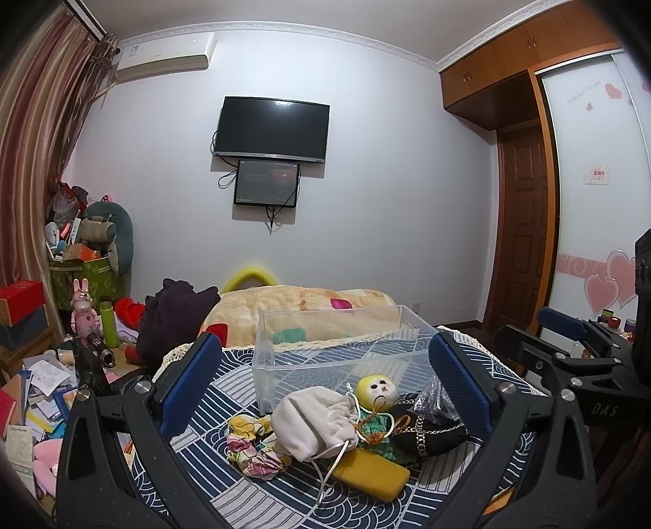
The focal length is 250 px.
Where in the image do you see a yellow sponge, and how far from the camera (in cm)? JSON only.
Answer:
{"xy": [372, 473], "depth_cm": 15.3}

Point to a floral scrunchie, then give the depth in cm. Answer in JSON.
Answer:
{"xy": [252, 447], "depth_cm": 19.1}

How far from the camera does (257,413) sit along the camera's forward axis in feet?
0.852

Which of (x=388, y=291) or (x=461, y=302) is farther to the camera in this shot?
(x=461, y=302)

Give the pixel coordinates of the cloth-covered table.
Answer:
[228,492]

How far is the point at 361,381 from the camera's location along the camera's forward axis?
0.863 ft

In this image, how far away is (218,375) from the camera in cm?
32.4

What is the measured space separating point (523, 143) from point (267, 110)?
2.232 metres

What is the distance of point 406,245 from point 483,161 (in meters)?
1.289

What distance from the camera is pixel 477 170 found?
1.965 m

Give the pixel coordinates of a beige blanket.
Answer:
(300, 305)

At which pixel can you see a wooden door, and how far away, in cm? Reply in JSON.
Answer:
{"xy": [521, 228], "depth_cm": 173.4}

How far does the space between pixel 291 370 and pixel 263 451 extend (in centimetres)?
9.5

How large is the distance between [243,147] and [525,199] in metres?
2.327

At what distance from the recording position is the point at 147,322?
0.651 meters

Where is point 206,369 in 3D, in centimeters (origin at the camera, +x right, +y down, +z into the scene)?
(-5.1, 4.5, 9.1)

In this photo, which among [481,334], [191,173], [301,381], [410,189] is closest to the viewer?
[301,381]

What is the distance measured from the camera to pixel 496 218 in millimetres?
2035

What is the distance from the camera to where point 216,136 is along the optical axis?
136.2 cm

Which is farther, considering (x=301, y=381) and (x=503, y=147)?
(x=503, y=147)

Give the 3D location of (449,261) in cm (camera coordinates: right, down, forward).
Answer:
(108.6, -2.0, 201.4)

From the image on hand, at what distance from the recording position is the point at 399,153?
5.723ft

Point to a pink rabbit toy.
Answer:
[84, 309]
